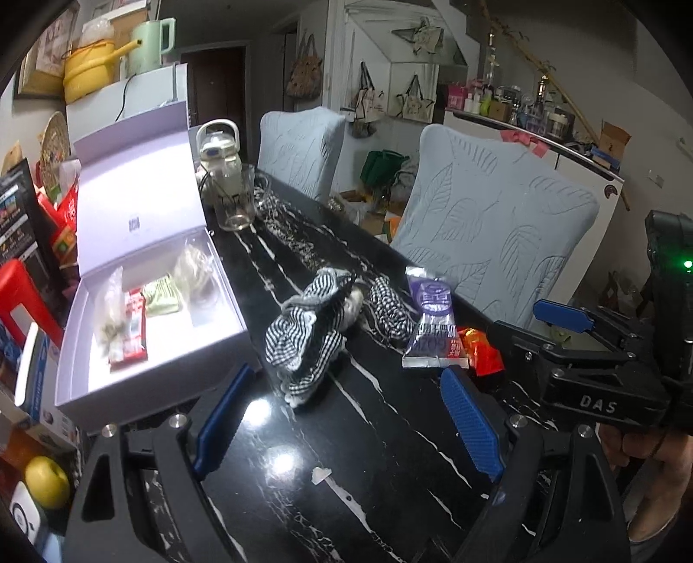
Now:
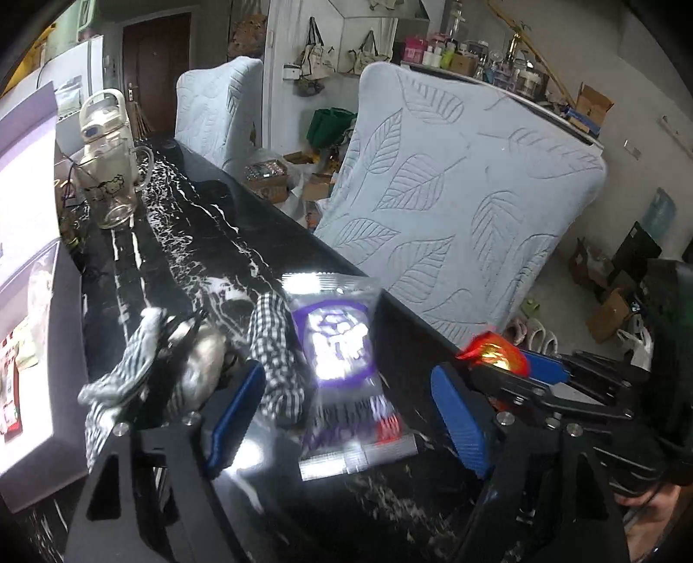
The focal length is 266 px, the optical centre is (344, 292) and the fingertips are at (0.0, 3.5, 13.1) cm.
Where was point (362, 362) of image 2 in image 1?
[446, 305]
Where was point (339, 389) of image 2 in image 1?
[433, 317]
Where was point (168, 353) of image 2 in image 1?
[340, 290]
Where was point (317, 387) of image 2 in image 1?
[422, 314]
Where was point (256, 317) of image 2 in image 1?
[378, 288]
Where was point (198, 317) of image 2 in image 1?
[352, 277]
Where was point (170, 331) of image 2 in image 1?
[340, 280]
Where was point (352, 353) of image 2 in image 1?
[442, 301]
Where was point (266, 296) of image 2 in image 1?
[381, 278]
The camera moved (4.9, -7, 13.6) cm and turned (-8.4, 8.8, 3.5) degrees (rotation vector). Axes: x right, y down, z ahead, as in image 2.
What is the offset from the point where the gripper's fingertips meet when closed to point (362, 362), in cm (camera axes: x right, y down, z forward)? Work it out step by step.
Match in image 1: (446, 305)
Lens distortion: small
Corrected for the turn = (446, 305) rotated by (8.4, -8.8, -3.5) degrees = (401, 261)
Shift in y = 261 − 362 = -101 px
Pixels from centre = 261 − 292 = -31 px
Depth = (focal length × move down − pixels from centre × move ahead) / shift = (266 × (-7) − (-31) × 13.6) / (-101) = (-1862 − (-421.6)) / (-101) = -1440.4 / (-101) = 14.3 cm
Right of the camera = (x − centre x) × depth / focal length = (362 − 344) × 14.3 / 266 = 1.0 cm
Down from the camera = (y − centre y) × depth / focal length = (362 − 292) × 14.3 / 266 = 3.8 cm
From the fingertips = (right, down, depth) − fingertips = (1.0, 3.8, 14.3) − (0.0, 3.5, 13.1) = (1.0, 0.3, 1.2) cm
Between the fingers? maybe
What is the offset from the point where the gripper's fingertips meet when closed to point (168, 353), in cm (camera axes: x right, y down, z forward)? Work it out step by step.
Match in image 1: (340, 290)
Lens distortion: too large to triangulate
Depth by eye ≈ 11.7 cm
Right of the camera ≈ -9.5 cm
Down from the camera ≈ 3.3 cm
From the fingertips = (right, down, depth) − fingertips = (-9.5, 3.3, 11.7) − (0.0, 3.5, 13.1) = (-9.5, -0.2, -1.4) cm
Between the fingers? no
